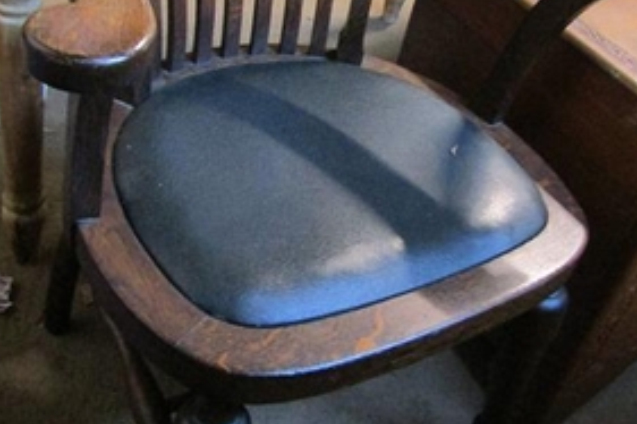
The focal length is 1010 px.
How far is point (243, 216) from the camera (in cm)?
97.3
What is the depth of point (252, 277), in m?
0.929
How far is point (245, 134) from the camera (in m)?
1.066
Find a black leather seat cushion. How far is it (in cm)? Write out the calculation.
Location: (313, 189)
Opposite edges: (119, 180), (540, 202)
Apparent size = √((540 - 119)² + (202 - 180)²) = 422 px
True size ≈ 43.0 cm
Depth = focal length × true size / apparent size = 1010 × 43.0 / 422 = 102.9 cm
